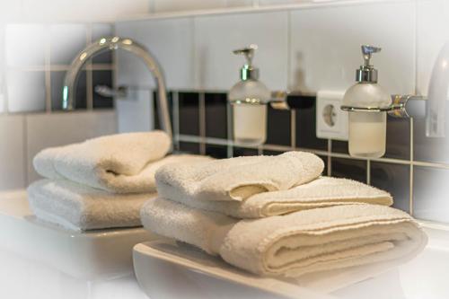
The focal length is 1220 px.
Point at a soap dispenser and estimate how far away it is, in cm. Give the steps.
Pixel: (366, 110)
Edge pixels: (366, 45), (366, 157)
Size in pixels = 157 - 45 = 112 px
True size: about 16.6 cm
Distance = focal length * true size / size in pixels = 1220 * 16.6 / 112 = 180.8 cm
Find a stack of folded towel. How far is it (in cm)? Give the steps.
Pixel: (278, 216)
Edge pixels: (146, 203), (424, 235)
Size in pixels = sqrt((424 - 146)^2 + (235 - 203)^2) = 280 px
True size: about 35.9 cm
Distance = focal length * true size / size in pixels = 1220 * 35.9 / 280 = 156.4 cm
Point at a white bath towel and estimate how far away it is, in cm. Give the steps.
Pixel: (292, 235)
Edge pixels: (144, 224), (424, 243)
Size in pixels = sqrt((424 - 144)^2 + (243 - 224)^2) = 281 px
True size: about 35.6 cm
Distance = focal length * true size / size in pixels = 1220 * 35.6 / 281 = 154.6 cm
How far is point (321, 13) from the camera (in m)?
1.967
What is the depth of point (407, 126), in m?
1.833
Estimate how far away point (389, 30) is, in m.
1.841
